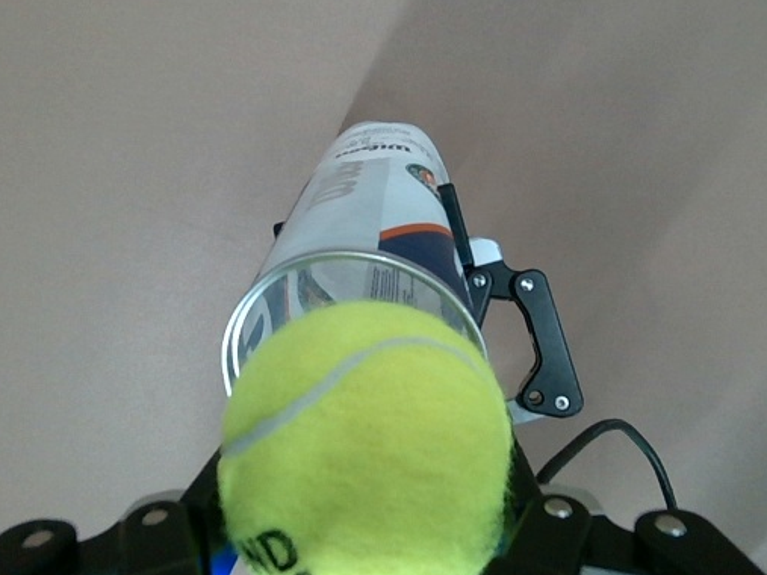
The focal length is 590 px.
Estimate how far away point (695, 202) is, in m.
0.375
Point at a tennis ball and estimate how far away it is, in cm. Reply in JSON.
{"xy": [365, 462], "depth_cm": 10.0}
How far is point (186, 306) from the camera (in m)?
0.385
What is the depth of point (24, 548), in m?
0.100
